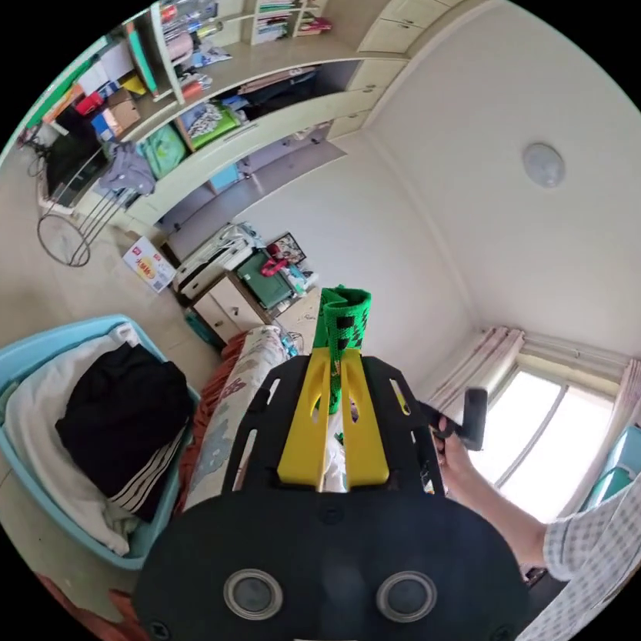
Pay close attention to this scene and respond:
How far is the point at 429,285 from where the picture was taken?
258.5 cm

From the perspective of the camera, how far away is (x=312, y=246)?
2.227m

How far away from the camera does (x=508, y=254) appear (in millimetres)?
1755

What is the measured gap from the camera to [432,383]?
100.59 inches

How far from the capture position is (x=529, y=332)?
6.719 feet

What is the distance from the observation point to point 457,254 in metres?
2.412

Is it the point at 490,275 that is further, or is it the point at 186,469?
the point at 490,275

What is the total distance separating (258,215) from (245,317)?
1.116 metres

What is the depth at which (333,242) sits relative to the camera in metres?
2.266

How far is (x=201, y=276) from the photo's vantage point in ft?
5.295

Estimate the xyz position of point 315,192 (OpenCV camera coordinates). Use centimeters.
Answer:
(-7.0, -138.5, 213.2)

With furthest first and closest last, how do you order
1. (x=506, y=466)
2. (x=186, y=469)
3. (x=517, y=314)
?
(x=517, y=314)
(x=506, y=466)
(x=186, y=469)

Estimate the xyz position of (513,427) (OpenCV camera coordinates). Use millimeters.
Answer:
(2121, 1124, 1554)

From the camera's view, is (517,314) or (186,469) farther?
(517,314)

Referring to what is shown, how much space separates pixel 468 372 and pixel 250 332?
100.58 inches

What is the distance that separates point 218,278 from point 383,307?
1.798m

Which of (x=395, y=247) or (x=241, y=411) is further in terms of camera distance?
(x=395, y=247)

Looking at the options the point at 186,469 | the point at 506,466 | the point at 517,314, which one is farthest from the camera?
the point at 517,314

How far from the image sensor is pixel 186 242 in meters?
1.916

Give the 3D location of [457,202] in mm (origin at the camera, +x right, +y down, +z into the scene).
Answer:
(1478, -1361, 1913)

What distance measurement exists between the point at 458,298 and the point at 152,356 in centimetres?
332.9

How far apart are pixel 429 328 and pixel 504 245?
1.442 meters

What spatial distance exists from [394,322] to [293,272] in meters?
1.365
